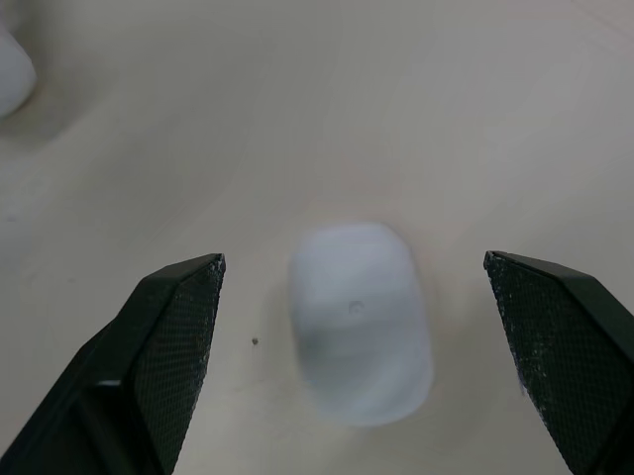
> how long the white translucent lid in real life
6.2 centimeters
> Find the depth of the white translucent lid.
11.6 centimeters
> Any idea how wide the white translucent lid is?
3.9 centimeters
